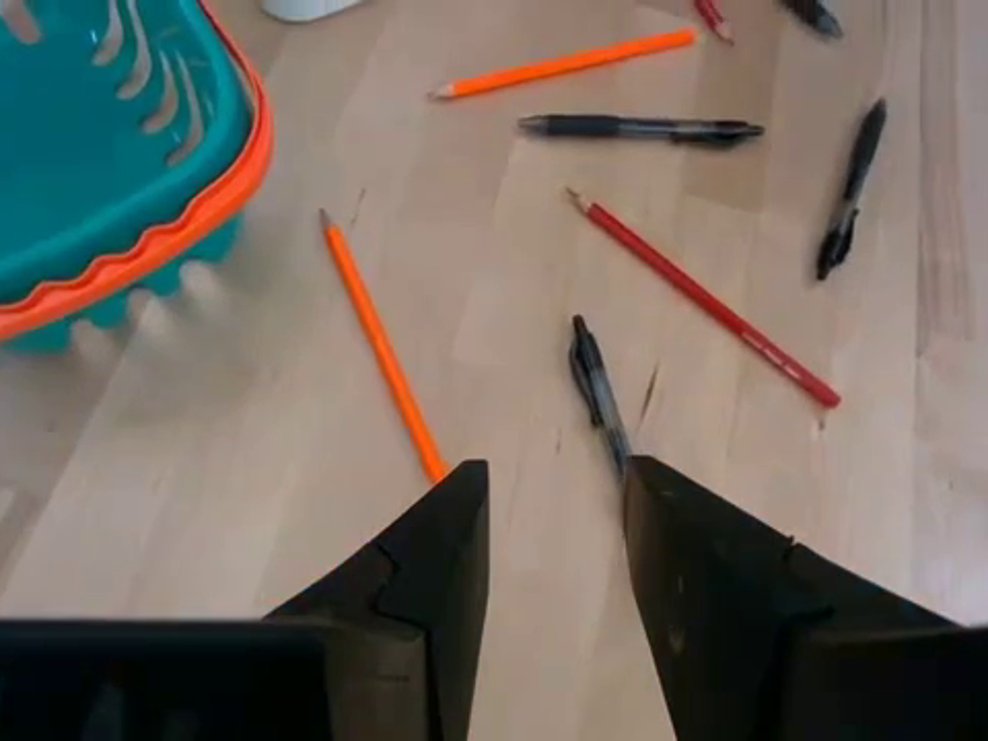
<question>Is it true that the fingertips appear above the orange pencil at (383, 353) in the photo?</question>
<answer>nope</answer>
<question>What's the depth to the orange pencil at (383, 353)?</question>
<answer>31.3 centimetres</answer>
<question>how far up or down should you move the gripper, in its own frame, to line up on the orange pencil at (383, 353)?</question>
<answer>4.1 centimetres down</answer>
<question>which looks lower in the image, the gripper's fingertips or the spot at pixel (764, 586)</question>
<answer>the spot at pixel (764, 586)</answer>
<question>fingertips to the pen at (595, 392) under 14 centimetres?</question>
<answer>nope</answer>
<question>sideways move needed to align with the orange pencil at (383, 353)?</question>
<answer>5.6 centimetres left</answer>
